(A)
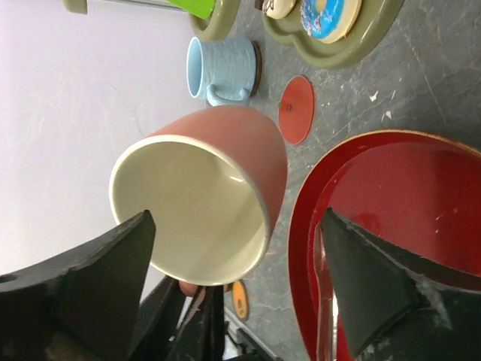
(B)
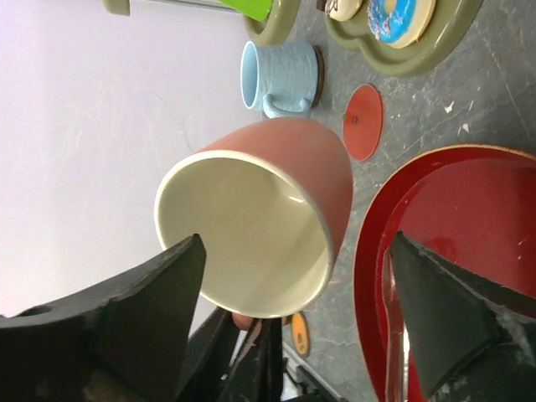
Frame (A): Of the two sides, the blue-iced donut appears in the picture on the right.
